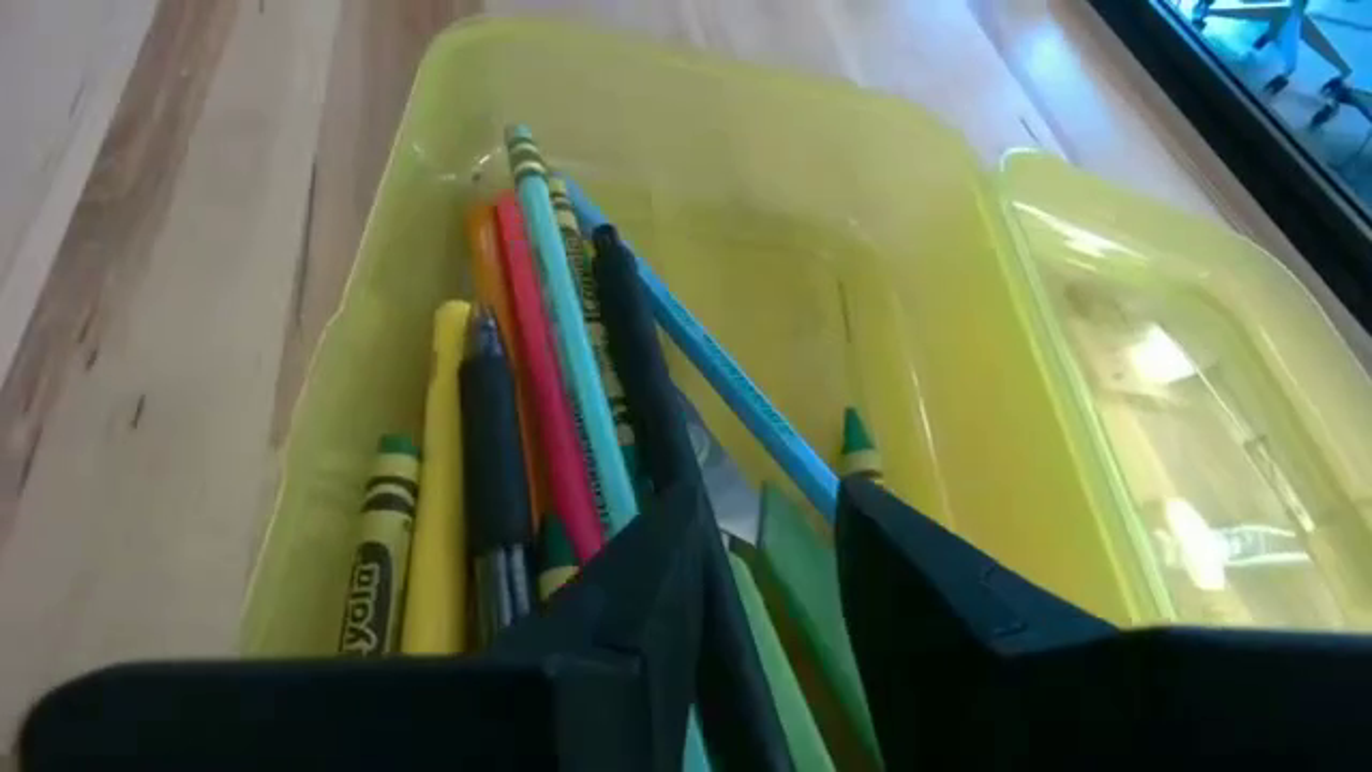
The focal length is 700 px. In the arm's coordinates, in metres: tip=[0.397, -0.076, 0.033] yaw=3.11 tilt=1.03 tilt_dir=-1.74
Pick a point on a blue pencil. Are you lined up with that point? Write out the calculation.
Blue pencil: at (802, 464)
Spot straight below the gripper: (728, 564)
Gap right in the image ≈ 0.014 m
Gap up in the image ≈ 0.020 m
Image right, in the arm's axes = (cos(yaw), sin(yaw)) = (cos(3.11), sin(3.11)) = (-1.000, 0.032)
Image up, in the arm's axes = (-sin(yaw), cos(yaw)) = (-0.032, -1.000)
Move = gap right * image right + gap up * image up = 0.014 * (-1.000, 0.032) + 0.020 * (-0.032, -1.000) = (-0.015, -0.020) m
Goal = tip + move = (0.397, -0.076) + (-0.015, -0.020) = (0.382, -0.096) m
Distance to move = sqrt((-0.015)^2 + (-0.020)^2) = 0.025 m
Lined up (within 0.02 m)? 0.025 >= 0.02, so no
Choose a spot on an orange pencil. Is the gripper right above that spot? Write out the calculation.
Orange pencil: at (487, 275)
Spot straight below the gripper: (728, 564)
Gap right in the image ≈ -0.055 m
Gap up in the image ≈ 0.063 m
Image right, in the arm's axes = (cos(yaw), sin(yaw)) = (cos(3.11), sin(3.11)) = (-1.000, 0.032)
Image up, in the arm's axes = (-sin(yaw), cos(yaw)) = (-0.032, -1.000)
Move = gap right * image right + gap up * image up = -0.055 * (-1.000, 0.032) + 0.063 * (-0.032, -1.000) = (0.053, -0.065) m
Goal = tip + move = (0.397, -0.076) + (0.053, -0.065) = (0.450, -0.141) m
Distance to move = sqrt(0.053^2 + (-0.065)^2) = 0.084 m
Lined up (within 0.02 m)? 0.084 >= 0.02, so no
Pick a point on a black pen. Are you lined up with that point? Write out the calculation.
Black pen: at (494, 451)
Spot straight below the gripper: (728, 564)
Gap right in the image ≈ -0.045 m
Gap up in the image ≈ 0.016 m
Image right, in the arm's axes = (cos(yaw), sin(yaw)) = (cos(3.11), sin(3.11)) = (-1.000, 0.032)
Image up, in the arm's axes = (-sin(yaw), cos(yaw)) = (-0.032, -1.000)
Move = gap right * image right + gap up * image up = -0.045 * (-1.000, 0.032) + 0.016 * (-0.032, -1.000) = (0.044, -0.017) m
Goal = tip + move = (0.397, -0.076) + (0.044, -0.017) = (0.441, -0.093) m
Distance to move = sqrt(0.044^2 + (-0.017)^2) = 0.047 m
Lined up (within 0.02 m)? 0.047 >= 0.02, so no
